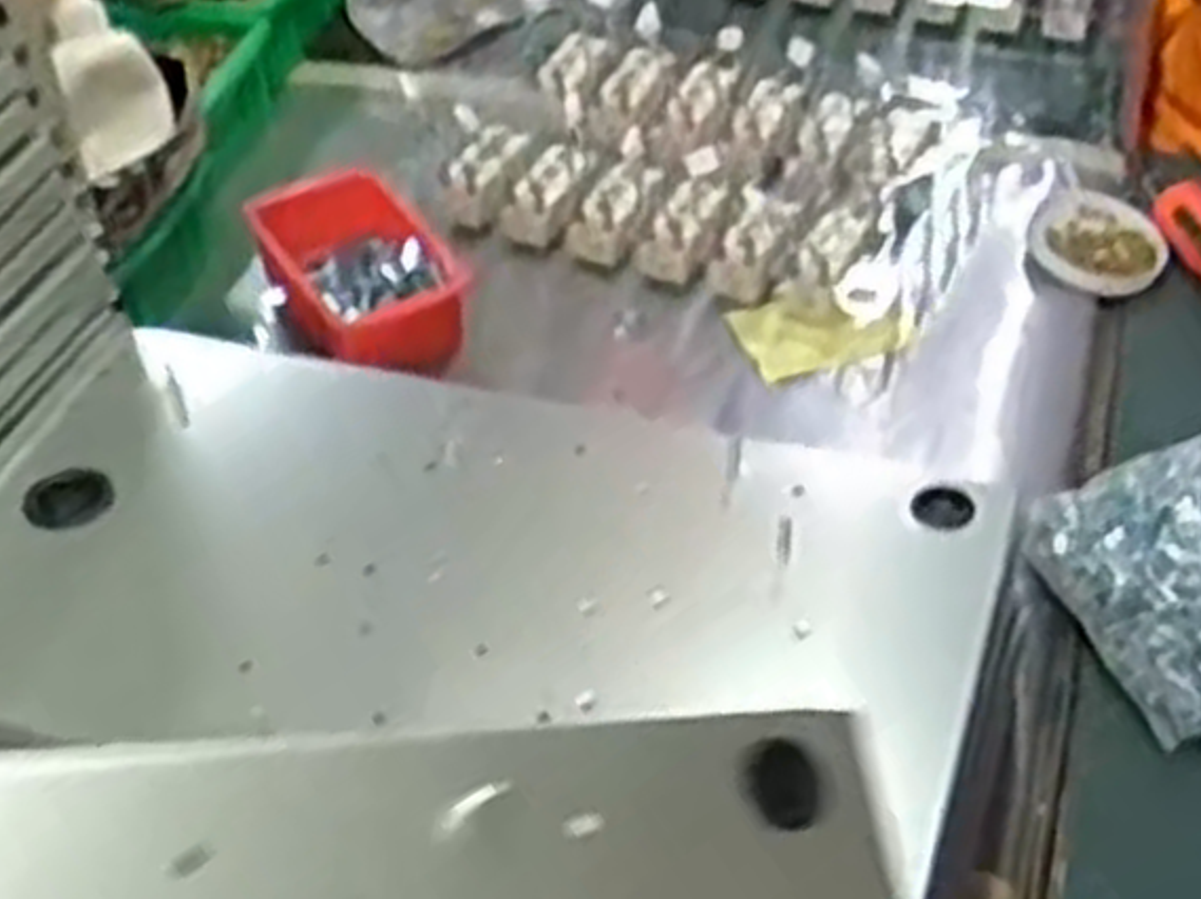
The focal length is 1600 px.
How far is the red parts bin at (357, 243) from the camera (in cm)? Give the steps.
Opposite edges: (264, 272), (468, 272)
True span ≈ 13.5 cm
Span in pixels = 468 - 264 = 204 px
Depth = focal length × true span / span in pixels = 1600 × 13.5 / 204 = 105.9 cm
